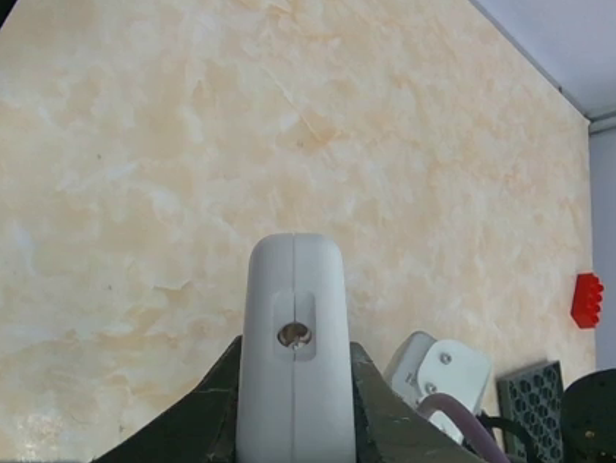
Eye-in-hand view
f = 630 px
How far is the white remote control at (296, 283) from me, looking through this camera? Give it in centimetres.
Maybe 10.5 cm.
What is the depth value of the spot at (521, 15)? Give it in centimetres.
About 77.6 cm from the camera.
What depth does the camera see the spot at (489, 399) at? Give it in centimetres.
Roughly 60.7 cm from the viewpoint.
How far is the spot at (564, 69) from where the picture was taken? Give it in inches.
The camera is 34.4 in from the spot at (564, 69).
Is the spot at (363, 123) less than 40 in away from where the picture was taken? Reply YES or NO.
YES.
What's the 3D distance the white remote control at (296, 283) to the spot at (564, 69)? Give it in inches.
It's about 34.3 in.
